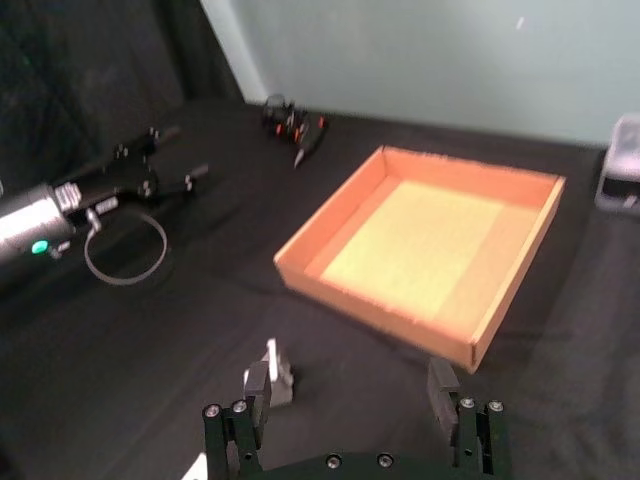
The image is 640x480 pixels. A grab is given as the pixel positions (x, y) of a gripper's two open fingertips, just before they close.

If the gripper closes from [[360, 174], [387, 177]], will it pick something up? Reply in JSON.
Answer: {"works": false, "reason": "off_balance"}

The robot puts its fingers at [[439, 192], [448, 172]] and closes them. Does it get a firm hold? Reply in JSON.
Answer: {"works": true}

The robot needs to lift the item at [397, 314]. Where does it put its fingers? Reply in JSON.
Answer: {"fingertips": [[491, 262], [555, 282]]}

